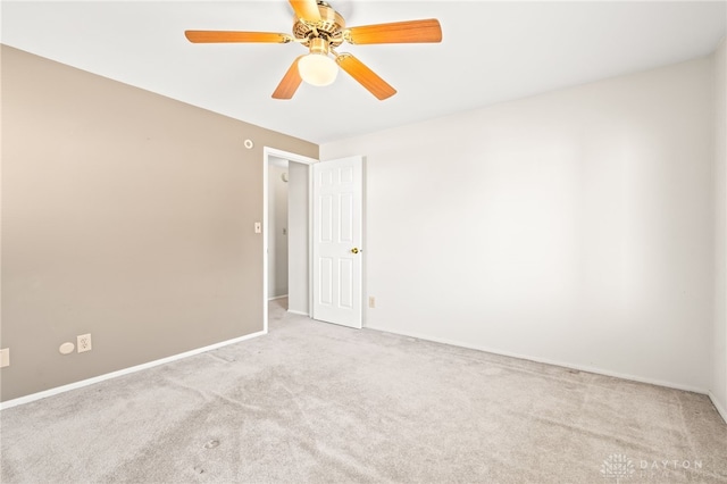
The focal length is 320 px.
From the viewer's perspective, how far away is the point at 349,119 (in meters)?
3.46

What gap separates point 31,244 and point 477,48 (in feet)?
10.9

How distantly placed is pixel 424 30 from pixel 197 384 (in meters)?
2.76

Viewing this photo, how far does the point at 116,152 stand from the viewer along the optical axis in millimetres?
2572

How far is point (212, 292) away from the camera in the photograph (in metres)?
3.23

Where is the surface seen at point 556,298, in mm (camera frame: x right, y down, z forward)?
(1682, 491, 2783)

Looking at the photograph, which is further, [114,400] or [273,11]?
[114,400]

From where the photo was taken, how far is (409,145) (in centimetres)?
363

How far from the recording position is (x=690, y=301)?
229 centimetres

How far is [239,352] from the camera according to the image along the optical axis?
10.1 ft

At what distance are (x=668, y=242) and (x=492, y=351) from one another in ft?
5.38

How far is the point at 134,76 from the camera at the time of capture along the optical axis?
251cm

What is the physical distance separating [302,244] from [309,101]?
2.18 metres

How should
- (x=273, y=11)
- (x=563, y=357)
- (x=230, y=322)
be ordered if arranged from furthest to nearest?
(x=230, y=322) → (x=563, y=357) → (x=273, y=11)

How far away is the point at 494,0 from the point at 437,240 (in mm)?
2156

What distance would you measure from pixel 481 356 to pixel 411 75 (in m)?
2.55

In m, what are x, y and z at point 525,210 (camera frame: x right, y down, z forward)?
(1.49, -0.29, 2.93)

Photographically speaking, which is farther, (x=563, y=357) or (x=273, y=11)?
(x=563, y=357)

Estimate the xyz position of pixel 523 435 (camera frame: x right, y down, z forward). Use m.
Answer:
(0.90, 1.10, 1.80)

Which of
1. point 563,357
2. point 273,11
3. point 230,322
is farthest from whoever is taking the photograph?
point 230,322

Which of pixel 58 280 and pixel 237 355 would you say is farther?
pixel 237 355

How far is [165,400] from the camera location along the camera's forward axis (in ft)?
7.16

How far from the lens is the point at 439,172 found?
3428 millimetres
